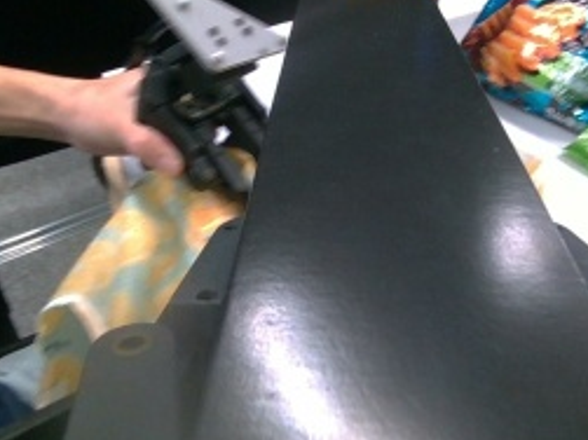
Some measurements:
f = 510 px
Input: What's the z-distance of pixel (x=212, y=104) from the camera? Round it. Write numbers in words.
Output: Thirteen inches.
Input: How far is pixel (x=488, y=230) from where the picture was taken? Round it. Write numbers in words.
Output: Three inches.
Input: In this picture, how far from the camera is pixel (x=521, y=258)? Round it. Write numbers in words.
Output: Three inches.
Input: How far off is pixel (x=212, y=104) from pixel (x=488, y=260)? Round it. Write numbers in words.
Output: Eleven inches.
